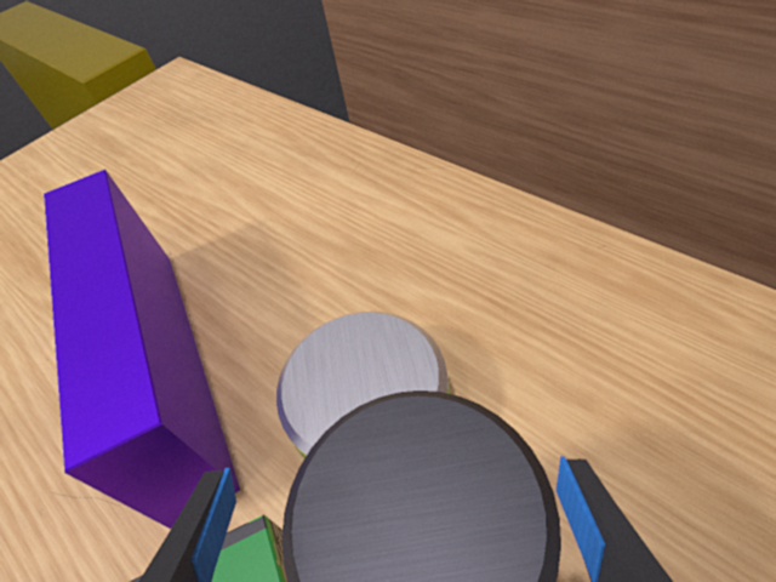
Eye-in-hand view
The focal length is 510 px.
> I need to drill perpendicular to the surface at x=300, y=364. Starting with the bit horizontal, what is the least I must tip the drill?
around 90°
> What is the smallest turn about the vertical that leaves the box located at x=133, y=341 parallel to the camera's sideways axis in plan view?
around 63°
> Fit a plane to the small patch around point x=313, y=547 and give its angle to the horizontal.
around 0°
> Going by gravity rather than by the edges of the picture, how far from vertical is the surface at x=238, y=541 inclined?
around 90°
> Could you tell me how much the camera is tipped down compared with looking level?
around 51°
